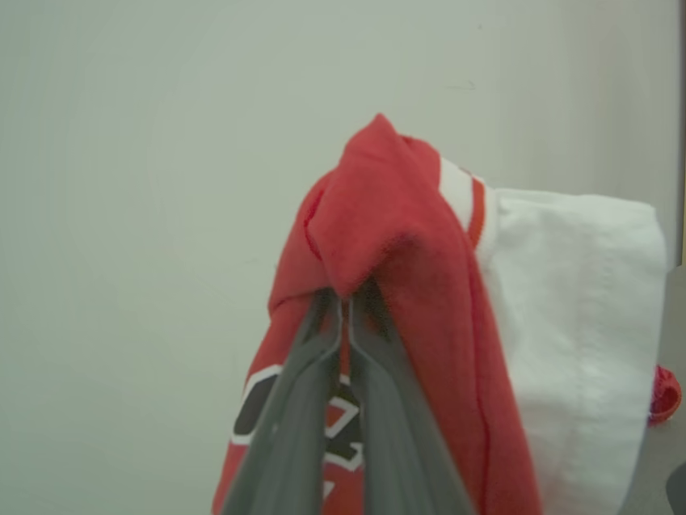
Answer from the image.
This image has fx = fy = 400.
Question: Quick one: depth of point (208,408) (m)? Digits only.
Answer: 0.54

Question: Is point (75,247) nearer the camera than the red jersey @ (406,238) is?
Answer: no

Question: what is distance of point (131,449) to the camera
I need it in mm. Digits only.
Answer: 488

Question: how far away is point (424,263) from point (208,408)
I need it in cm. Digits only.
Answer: 54

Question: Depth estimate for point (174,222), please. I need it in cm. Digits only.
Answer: 50

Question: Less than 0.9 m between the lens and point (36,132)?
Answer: yes

